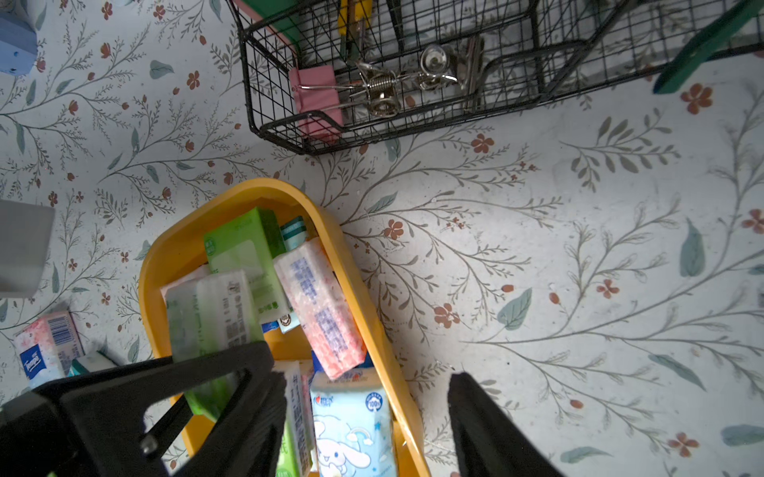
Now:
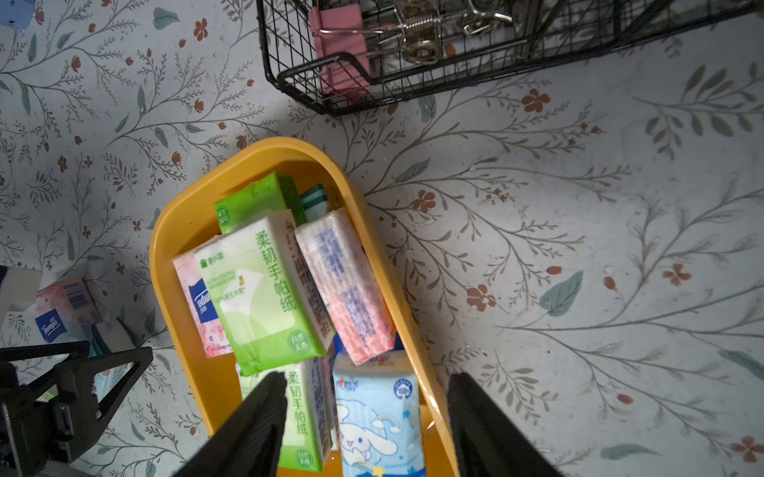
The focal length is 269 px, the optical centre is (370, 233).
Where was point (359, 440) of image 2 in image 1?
[335, 455]
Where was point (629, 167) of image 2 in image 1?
[561, 198]
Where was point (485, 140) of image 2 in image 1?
[443, 176]
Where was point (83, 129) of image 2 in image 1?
[76, 167]
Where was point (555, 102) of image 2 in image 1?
[498, 145]
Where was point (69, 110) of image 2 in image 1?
[64, 149]
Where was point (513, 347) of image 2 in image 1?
[477, 360]
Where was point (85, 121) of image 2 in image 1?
[79, 159]
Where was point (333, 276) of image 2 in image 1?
[308, 299]
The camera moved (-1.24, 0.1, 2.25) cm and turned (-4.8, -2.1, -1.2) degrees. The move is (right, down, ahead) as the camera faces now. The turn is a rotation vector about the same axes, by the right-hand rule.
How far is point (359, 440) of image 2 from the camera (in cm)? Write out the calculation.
In image 1: (335, 455)
Lens distortion: small, but non-square pixels can throw off triangulation
Depth ≈ 16.4 cm
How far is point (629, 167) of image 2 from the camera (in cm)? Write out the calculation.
In image 1: (561, 198)
Lens distortion: small
Corrected for the turn = (561, 198) rotated by (4.8, 2.1, 1.2) degrees = (580, 178)
Parallax in x = 580 - 629 = -49 px
Pixels from centre = 580 - 370 = 210 px
Depth = (focal length · move right - pixels from centre · move ahead) / parallax = (269 · (-1.24) - 210 · 2.25) / (-49) = (-333.56 - 472.5) / (-49) = -806.06 / (-49) = 16.5 cm
